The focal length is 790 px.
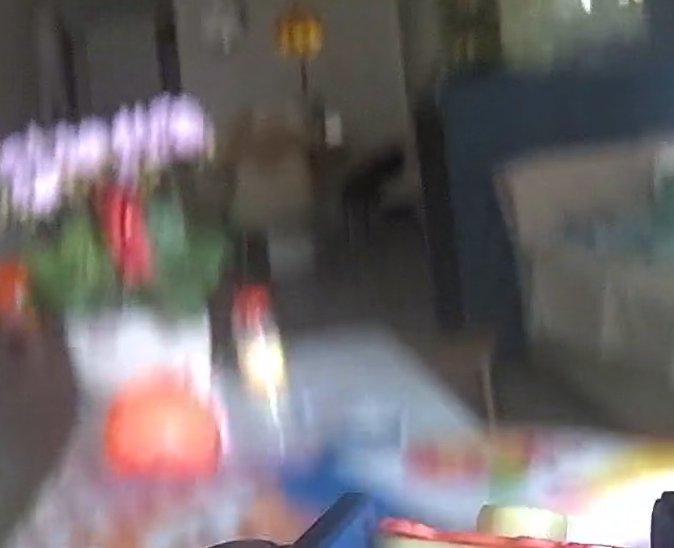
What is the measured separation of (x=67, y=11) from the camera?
17.055ft

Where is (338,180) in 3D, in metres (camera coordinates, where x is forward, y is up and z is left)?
(4.113, 0.488, 0.001)

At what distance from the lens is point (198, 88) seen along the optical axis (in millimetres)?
5217

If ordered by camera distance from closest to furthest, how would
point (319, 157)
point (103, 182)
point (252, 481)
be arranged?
point (252, 481) → point (103, 182) → point (319, 157)

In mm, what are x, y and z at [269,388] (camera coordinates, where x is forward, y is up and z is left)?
(1280, -185, 113)

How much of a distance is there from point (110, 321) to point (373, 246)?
2904 millimetres

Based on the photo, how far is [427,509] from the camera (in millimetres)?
535

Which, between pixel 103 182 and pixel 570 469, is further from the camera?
pixel 103 182

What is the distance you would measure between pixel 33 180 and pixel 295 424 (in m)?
0.57

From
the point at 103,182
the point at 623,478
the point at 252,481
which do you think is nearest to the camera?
the point at 623,478

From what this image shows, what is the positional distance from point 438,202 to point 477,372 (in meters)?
0.68

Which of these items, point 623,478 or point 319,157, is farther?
point 319,157

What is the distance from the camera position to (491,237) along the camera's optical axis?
86.73 inches

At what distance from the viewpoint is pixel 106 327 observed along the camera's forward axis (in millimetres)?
1219

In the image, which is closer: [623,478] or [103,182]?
[623,478]

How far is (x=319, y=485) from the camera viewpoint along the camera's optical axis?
1.940ft

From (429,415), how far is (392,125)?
11.415 ft

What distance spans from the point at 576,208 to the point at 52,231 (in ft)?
4.33

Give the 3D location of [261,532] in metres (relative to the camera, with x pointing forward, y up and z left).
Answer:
(0.524, -0.176, 0.057)

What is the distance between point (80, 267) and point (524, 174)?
124.0 cm

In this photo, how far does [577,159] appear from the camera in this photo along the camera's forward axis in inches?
79.86

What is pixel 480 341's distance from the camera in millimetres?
1932

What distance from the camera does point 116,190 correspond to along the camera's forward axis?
1.25 meters
